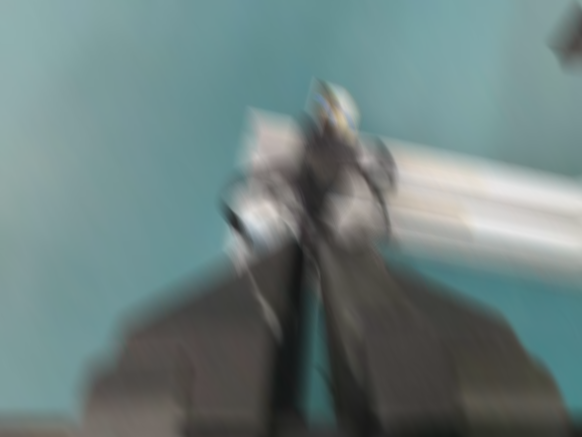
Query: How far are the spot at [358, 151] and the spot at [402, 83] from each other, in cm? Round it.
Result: 7
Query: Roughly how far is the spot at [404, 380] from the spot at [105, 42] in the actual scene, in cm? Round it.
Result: 21
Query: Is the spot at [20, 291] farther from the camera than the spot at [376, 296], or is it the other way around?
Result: spot at [20, 291]
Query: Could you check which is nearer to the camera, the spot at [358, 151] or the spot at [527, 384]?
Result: spot at [527, 384]
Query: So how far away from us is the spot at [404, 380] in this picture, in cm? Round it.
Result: 7
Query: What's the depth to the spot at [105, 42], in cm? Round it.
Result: 24
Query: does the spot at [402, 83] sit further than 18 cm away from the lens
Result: yep
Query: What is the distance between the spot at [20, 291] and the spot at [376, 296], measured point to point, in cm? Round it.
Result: 15
